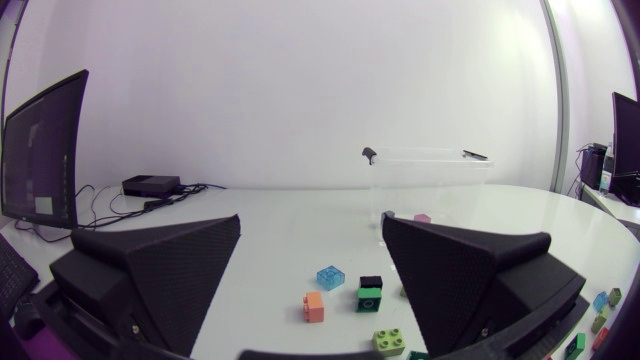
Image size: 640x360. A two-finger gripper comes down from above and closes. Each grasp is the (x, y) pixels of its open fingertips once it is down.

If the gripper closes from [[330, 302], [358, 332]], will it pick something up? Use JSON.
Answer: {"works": false, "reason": "misses"}

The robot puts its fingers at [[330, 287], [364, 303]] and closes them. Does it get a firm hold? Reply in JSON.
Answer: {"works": false, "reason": "finger_hits_object"}

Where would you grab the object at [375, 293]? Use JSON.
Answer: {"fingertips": [[348, 298], [387, 311]]}

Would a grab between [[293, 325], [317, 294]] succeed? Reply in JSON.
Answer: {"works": true}

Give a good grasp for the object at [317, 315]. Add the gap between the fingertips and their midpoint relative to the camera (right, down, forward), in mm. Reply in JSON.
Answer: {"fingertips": [[295, 313], [329, 309]], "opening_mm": 45, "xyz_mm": [3, 197, 255]}

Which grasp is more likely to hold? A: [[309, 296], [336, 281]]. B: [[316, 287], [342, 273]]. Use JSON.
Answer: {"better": "B", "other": "finger_hits_object"}

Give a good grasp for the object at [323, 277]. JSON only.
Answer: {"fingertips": [[327, 264], [331, 299]]}

